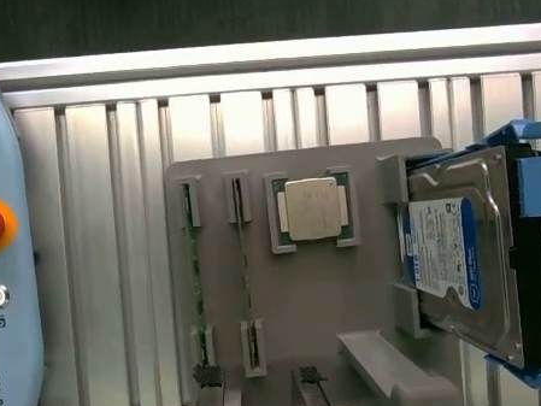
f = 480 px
How far away from the viewer does the spot at pixel (243, 337) sit? Give it in mm. Digits only.
Answer: 335
Where along the depth axis is the spot at pixel (340, 262), counting from the camera? Give it in mm. Digits only.
Answer: 359
How far is the spot at pixel (246, 254) from me, looking through this camera? Give it in mm. Digits only.
Answer: 354
I want to know how far the spot at pixel (486, 215) is from the spot at pixel (365, 81). Give it in mm. Digits only.
Answer: 175
Depth check: which is nearer the camera, the spot at pixel (258, 115) or the spot at pixel (486, 215)?
Answer: spot at pixel (486, 215)
What's the distance to the spot at pixel (342, 325) from the camera position? Give it in mm. Digits only.
Answer: 357
distance camera the spot at pixel (365, 81)
Give it in mm. Digits only.
Answer: 374
